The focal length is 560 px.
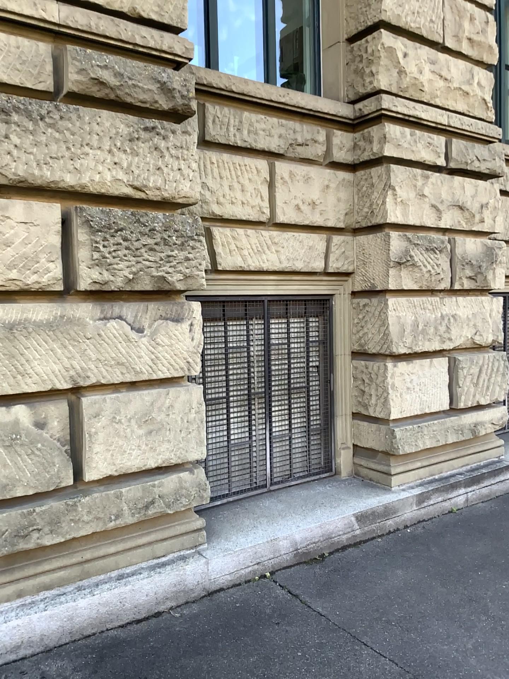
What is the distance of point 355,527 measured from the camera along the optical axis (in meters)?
3.96

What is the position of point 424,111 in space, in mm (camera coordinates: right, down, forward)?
(1388, -1792, 4566)

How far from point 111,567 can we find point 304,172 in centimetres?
303

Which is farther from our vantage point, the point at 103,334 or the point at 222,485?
the point at 222,485

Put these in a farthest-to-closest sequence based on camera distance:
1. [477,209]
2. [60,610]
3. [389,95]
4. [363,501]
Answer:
[477,209] → [389,95] → [363,501] → [60,610]

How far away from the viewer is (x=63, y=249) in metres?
2.83

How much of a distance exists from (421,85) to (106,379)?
3476mm

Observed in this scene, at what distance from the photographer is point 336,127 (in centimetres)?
442

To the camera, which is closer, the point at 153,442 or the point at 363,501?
the point at 153,442

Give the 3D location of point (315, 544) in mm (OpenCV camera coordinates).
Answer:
(412, 1406, 3732)

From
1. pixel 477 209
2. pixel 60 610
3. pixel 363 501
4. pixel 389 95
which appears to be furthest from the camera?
pixel 477 209

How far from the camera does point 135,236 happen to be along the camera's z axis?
3.05 m

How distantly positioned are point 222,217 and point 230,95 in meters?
0.86

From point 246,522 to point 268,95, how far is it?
118 inches

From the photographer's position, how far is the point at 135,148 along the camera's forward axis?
3.08 metres

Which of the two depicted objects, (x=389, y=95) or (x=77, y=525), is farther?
(x=389, y=95)

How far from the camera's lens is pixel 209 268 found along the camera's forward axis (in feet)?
12.3

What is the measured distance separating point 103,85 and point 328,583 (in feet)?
10.2

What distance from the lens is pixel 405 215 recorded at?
14.6ft

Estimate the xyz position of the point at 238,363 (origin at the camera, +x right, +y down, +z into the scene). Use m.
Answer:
(-0.11, 0.24, 4.29)

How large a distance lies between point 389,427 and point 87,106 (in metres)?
3.13

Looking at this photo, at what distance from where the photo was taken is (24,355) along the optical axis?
2.75 m

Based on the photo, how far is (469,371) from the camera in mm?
4840
